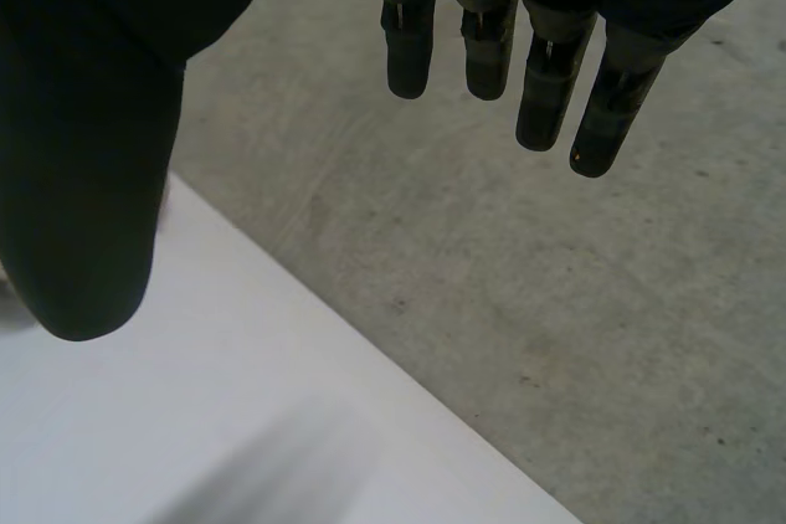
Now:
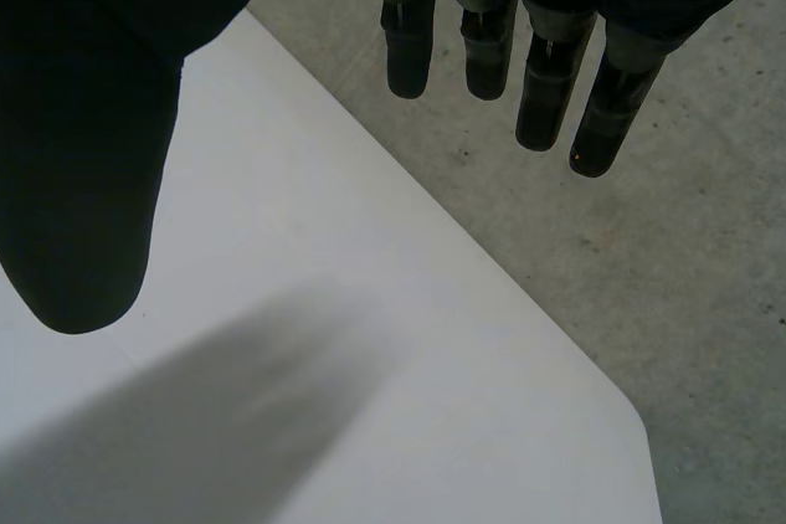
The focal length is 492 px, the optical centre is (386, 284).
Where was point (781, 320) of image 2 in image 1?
[719, 441]
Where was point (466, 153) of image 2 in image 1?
[401, 302]
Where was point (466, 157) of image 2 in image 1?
[402, 306]
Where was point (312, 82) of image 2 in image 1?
[249, 247]
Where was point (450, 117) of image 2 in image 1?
[382, 271]
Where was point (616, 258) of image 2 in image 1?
[556, 393]
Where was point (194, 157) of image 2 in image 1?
[117, 379]
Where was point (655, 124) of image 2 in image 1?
[569, 268]
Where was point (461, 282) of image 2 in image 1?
[405, 443]
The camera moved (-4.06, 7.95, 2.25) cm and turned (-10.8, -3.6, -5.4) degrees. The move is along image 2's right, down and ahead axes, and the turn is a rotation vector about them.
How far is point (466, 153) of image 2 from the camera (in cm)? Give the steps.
Same point in image 1: (401, 302)
Lens distortion: small
Without the rotation = (401, 302) rotated by (10.8, 3.6, 5.4) degrees = (435, 212)
Shift in y = 212 − 153 = 59 px
Pixels from centre = 212 − 284 = -72 px
Depth = (focal length × move down − pixels from centre × move ahead) / shift = (492 × 7.95 − (-72) × 2.25) / 59 = (3911.4 − (-162)) / 59 = 4073.4 / 59 = 69.0 cm
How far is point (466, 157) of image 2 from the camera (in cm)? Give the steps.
Same point in image 1: (402, 306)
Lens distortion: small
Without the rotation = (402, 306) rotated by (10.8, 3.6, 5.4) degrees = (436, 216)
Shift in y = 216 − 157 = 59 px
Pixels from centre = 216 − 284 = -68 px
Depth = (focal length × move down − pixels from centre × move ahead) / shift = (492 × 7.95 − (-68) × 2.25) / 59 = (3911.4 − (-153)) / 59 = 4064.4 / 59 = 68.9 cm
